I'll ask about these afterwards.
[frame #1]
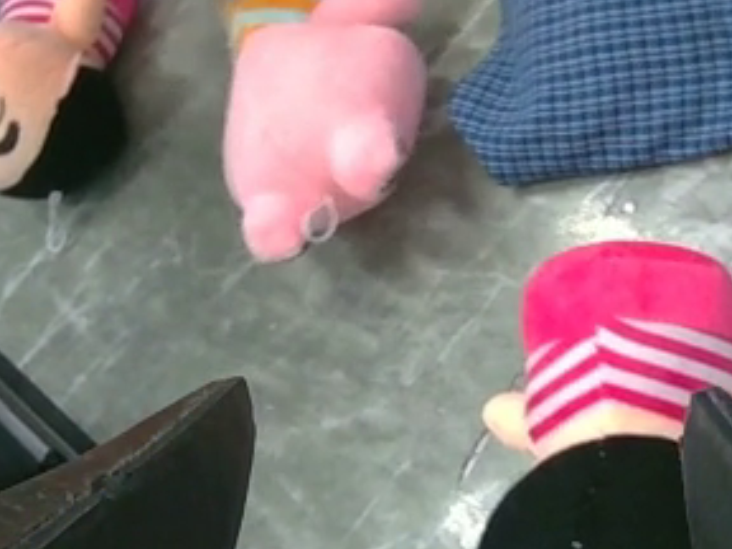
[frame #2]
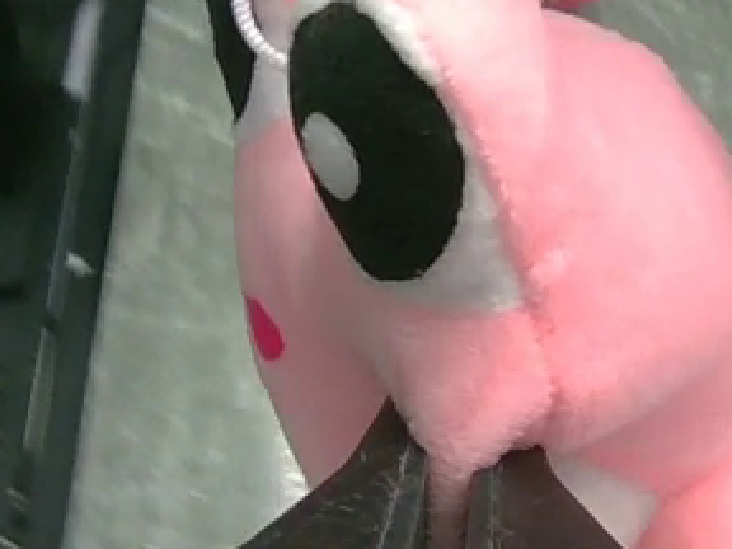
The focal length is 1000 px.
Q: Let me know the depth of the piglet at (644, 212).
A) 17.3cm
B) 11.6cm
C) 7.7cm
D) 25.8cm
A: B
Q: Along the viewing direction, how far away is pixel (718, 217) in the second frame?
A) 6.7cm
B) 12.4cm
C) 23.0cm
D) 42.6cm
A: B
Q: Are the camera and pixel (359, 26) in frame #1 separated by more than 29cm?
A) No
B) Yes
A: B
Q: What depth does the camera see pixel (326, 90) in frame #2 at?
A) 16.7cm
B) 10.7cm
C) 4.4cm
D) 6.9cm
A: B
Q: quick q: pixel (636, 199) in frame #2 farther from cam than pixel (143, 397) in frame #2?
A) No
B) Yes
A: A
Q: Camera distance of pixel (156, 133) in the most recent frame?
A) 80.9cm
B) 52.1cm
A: B
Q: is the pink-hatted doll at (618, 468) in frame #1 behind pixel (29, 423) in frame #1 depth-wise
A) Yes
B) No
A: B
